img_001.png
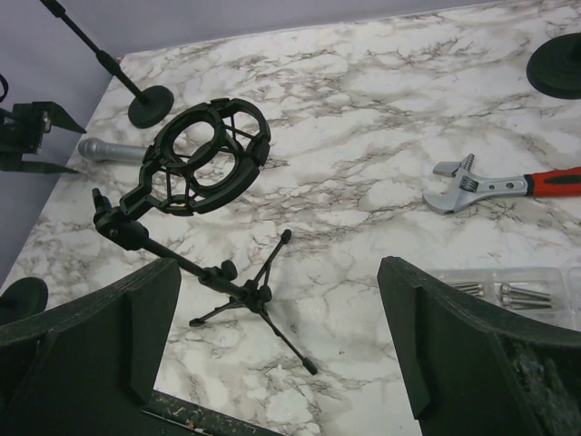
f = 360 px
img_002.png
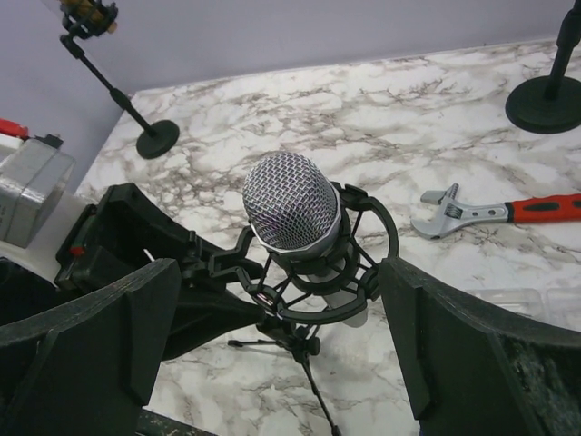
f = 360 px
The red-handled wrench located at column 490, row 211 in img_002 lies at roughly 48.3 cm from the camera.
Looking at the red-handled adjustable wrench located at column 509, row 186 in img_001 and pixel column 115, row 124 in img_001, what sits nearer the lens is the red-handled adjustable wrench located at column 509, row 186 in img_001.
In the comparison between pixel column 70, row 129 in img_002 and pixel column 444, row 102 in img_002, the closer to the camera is pixel column 444, row 102 in img_002.
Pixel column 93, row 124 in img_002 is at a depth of 92.7 cm.
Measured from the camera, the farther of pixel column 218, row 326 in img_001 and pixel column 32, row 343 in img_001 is pixel column 218, row 326 in img_001.
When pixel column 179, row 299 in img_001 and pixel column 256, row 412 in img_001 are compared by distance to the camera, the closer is pixel column 256, row 412 in img_001.
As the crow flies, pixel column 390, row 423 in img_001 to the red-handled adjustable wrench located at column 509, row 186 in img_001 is 32.6 cm.
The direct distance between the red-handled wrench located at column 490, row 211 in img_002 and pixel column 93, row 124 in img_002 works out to 93.8 cm.
